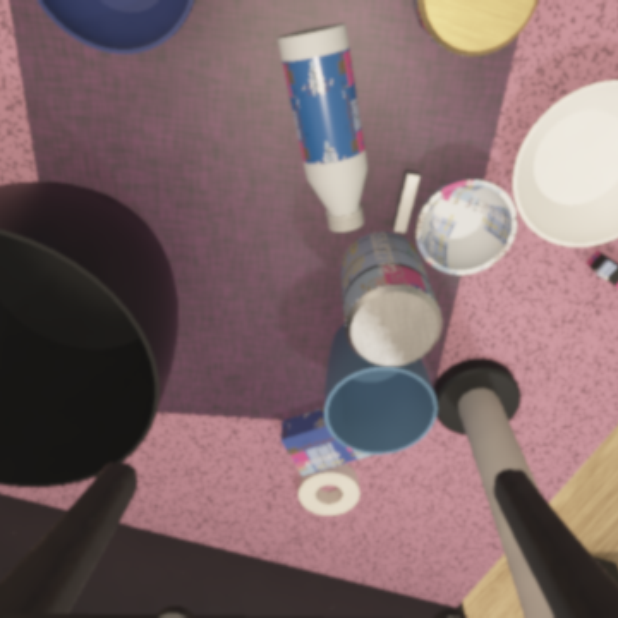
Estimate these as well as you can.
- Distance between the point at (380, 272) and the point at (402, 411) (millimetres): 165
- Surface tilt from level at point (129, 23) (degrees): 36
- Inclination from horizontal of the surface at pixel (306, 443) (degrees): 1
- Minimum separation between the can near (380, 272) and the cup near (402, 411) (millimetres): 4
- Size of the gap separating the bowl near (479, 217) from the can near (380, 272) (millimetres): 5
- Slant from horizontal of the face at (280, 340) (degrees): 0
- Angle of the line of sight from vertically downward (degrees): 30
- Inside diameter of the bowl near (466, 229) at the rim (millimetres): 75
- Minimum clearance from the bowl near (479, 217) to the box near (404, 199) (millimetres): 8
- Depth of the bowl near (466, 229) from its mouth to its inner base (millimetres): 33
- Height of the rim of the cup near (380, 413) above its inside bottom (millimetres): 93
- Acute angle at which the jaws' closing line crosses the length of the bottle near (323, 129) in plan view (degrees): 78
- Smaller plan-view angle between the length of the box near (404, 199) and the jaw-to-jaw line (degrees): 82
